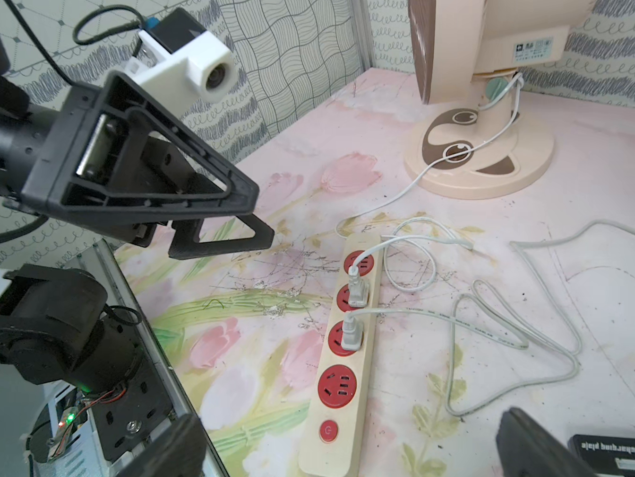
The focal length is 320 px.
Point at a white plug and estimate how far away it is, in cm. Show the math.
Location: (353, 327)
Edge pixels: (351, 350), (353, 316)
Size in the image = √((353 - 351)² + (350 - 316)²) = 34 px
Actual size ≈ 3.3 cm
Distance from the camera = focal length · actual size / size in the image = 320 · 3.3 / 34 = 31.1 cm
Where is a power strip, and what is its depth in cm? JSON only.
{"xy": [334, 426], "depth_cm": 27.3}
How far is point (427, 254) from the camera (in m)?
0.40
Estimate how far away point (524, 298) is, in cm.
33.9
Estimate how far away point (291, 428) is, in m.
0.31
